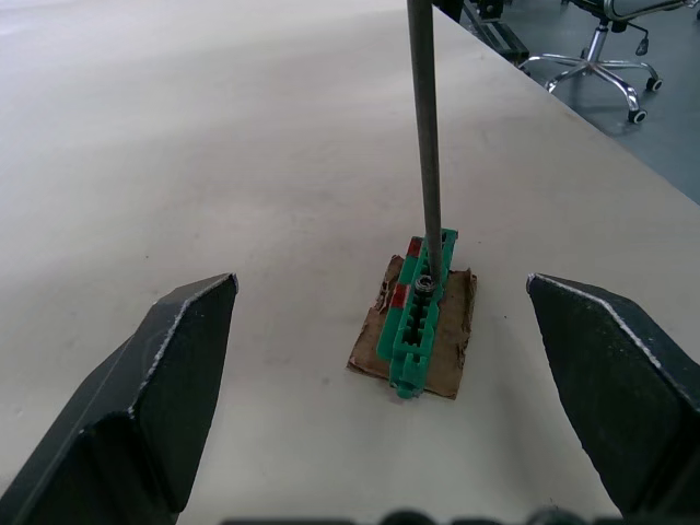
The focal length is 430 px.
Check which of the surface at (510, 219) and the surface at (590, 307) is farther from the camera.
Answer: surface at (510, 219)
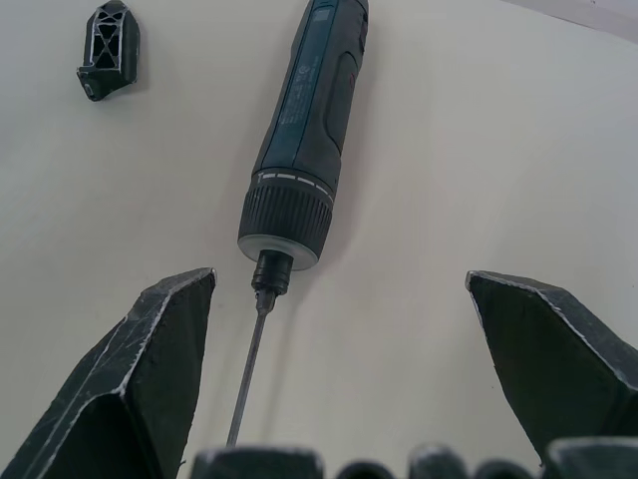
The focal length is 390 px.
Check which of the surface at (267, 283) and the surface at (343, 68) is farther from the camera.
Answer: surface at (343, 68)
